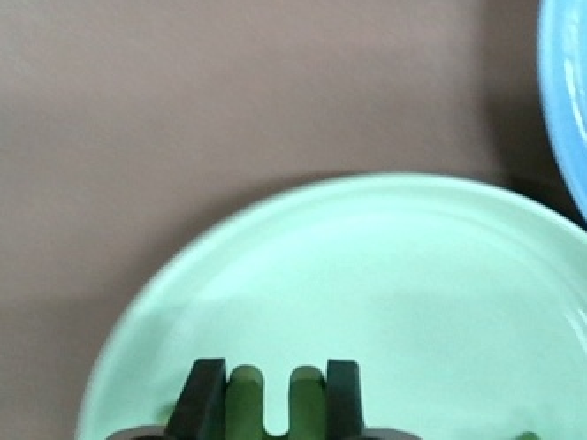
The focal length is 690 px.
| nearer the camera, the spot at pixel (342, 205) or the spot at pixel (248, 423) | The spot at pixel (248, 423). |
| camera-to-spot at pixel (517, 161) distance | 229 millimetres. |
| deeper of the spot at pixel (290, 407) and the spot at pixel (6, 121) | The spot at pixel (6, 121). |
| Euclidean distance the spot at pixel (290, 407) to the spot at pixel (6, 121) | 138 millimetres. |
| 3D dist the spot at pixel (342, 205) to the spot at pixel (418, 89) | 49 millimetres. |
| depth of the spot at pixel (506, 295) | 231 millimetres. |
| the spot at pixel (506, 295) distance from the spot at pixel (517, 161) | 46 millimetres. |
